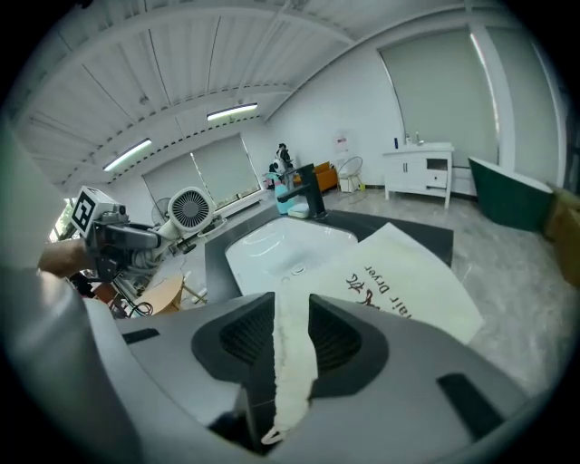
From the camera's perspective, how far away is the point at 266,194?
4.628 metres

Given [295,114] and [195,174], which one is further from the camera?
[195,174]

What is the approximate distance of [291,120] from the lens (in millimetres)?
3244

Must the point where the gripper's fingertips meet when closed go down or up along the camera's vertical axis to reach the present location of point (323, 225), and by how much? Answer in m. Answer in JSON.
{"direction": "up", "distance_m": 0.065}

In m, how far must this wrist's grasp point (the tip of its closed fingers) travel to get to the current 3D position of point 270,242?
0.373

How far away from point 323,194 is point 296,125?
2107 millimetres

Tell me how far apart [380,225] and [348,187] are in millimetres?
2664

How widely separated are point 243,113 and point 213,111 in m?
1.171

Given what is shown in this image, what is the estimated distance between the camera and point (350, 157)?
2498mm

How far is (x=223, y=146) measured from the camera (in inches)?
149.62

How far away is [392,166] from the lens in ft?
5.274

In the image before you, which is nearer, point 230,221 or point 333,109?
point 333,109

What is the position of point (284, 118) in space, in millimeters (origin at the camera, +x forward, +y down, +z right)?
(3408, -3292, -242)

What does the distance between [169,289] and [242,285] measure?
46.27 inches

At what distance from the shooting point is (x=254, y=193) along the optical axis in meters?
4.683

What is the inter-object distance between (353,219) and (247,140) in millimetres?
5032

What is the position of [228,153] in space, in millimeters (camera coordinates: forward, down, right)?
(3953, -2497, -2093)

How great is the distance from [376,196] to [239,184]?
4110 mm

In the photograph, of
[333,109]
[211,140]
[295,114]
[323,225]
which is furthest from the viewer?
[211,140]

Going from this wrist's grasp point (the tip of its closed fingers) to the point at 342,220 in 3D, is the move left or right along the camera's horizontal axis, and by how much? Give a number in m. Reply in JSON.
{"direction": "right", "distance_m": 0.159}

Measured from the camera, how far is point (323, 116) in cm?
247.1

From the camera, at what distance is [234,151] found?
402.2 cm

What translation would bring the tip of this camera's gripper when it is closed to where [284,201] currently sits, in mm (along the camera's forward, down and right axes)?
(303, -137, -18)

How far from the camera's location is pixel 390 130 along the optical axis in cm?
166.5

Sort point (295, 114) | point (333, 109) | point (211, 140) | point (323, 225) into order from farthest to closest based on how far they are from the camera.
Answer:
point (211, 140)
point (295, 114)
point (333, 109)
point (323, 225)

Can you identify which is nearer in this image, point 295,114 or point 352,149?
point 352,149

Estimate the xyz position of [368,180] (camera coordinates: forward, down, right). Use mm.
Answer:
(2516, -993, 1559)
